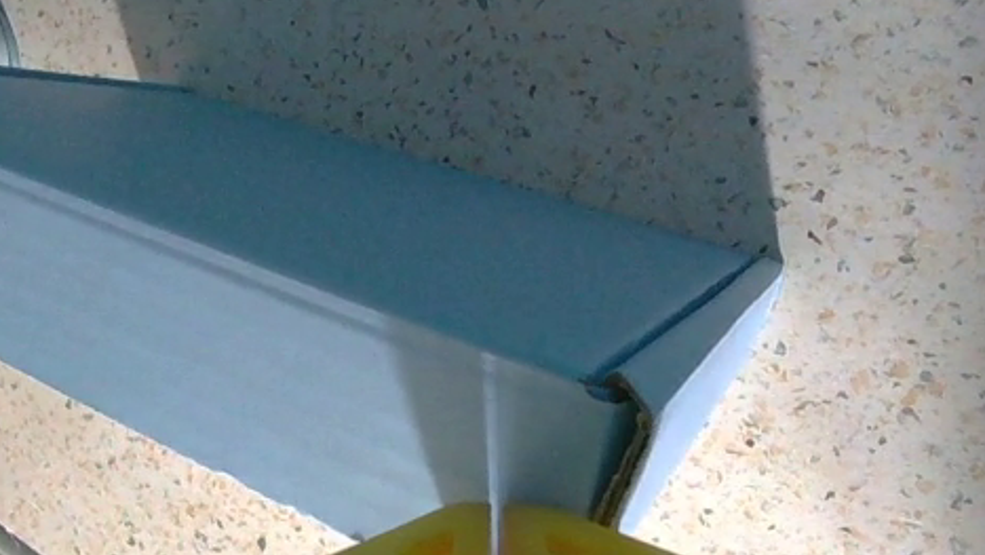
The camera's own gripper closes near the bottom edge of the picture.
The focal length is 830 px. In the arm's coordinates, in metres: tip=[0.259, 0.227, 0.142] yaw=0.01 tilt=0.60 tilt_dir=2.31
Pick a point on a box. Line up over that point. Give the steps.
Box: pixel (372, 334)
Where the gripper would land: (707, 357)
Error right in the image: about -0.017 m
Error up in the image: about 0.022 m
Image right, in the arm's axes = (cos(yaw), sin(yaw)) = (cos(0.01), sin(0.01)) = (1.000, 0.010)
Image up, in the arm's axes = (-sin(yaw), cos(yaw)) = (-0.010, 1.000)
Move = error right * image right + error up * image up = -0.017 * (1.000, 0.010) + 0.022 * (-0.010, 1.000) = (-0.017, 0.022) m
New position = tip + move = (0.259, 0.227) + (-0.017, 0.022) = (0.242, 0.249) m
Length of the move = sqrt((-0.017)^2 + 0.022^2) = 0.028 m
Lined up already (within 0.02 m)? 0.028 >= 0.02, so no
